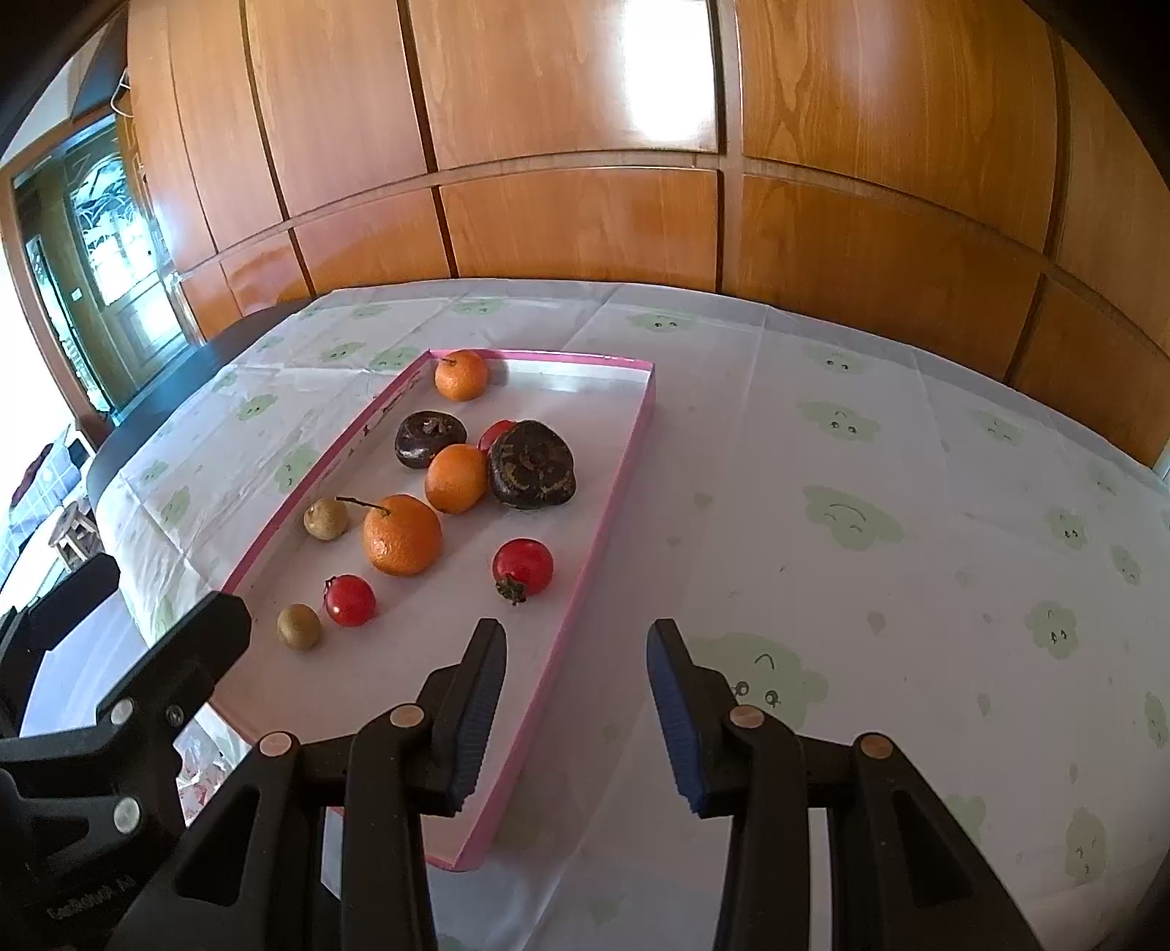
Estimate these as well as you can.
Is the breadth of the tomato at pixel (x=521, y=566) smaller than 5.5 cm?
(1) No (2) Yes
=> 2
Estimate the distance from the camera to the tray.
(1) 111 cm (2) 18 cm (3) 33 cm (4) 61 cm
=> 2
